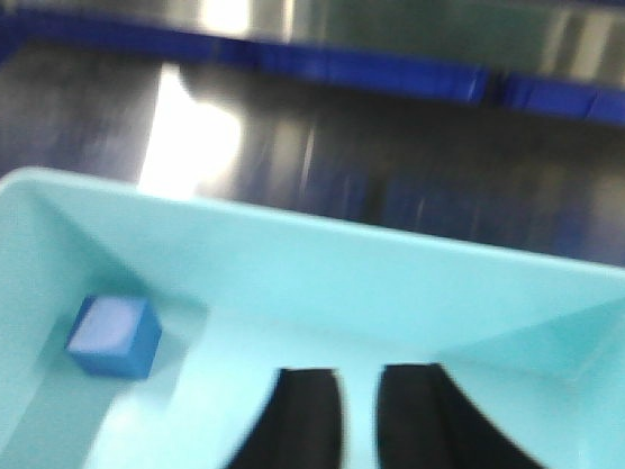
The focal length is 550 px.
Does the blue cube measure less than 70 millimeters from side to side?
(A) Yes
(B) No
A
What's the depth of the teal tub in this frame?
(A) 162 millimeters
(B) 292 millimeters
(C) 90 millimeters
B
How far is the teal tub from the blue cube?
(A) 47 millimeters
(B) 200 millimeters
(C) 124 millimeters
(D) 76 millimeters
C
